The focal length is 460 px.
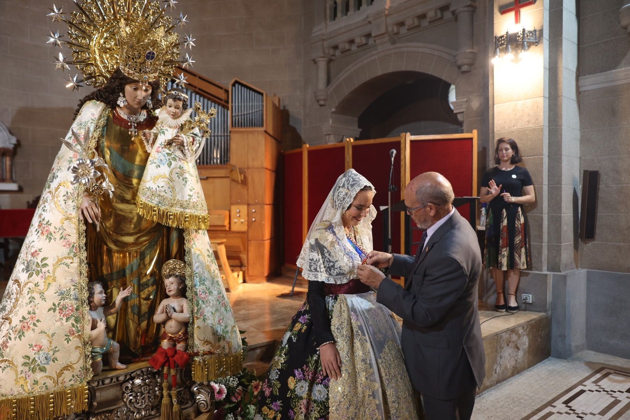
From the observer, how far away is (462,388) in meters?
1.94

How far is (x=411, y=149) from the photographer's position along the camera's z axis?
5469 mm

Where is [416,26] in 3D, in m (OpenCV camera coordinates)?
(1.42, -2.55, 6.36)

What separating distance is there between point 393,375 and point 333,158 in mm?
4423

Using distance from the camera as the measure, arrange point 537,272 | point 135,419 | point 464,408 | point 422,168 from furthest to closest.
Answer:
point 422,168 → point 537,272 → point 135,419 → point 464,408

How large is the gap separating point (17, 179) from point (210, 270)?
5443mm

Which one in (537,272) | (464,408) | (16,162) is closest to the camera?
(464,408)

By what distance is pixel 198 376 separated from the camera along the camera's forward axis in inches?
106

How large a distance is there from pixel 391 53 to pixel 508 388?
4.80 meters

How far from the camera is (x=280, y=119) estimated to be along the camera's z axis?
761 cm

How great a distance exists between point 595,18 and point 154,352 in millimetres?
5130

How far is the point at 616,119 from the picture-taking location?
4.58 m

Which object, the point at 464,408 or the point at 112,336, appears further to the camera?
the point at 112,336

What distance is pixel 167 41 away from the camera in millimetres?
2811

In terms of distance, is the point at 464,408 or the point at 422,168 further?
the point at 422,168

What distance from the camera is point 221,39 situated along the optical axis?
26.4 ft

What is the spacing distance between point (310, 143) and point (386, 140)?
7.88ft

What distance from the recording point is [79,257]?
2.52m

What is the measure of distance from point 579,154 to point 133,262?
14.6 feet

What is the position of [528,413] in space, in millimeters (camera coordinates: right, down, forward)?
(1548, 1477, 3309)

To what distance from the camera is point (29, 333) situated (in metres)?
2.33

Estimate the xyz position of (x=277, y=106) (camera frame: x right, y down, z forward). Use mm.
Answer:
(-618, -1700, 7523)

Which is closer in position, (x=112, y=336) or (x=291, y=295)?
(x=112, y=336)
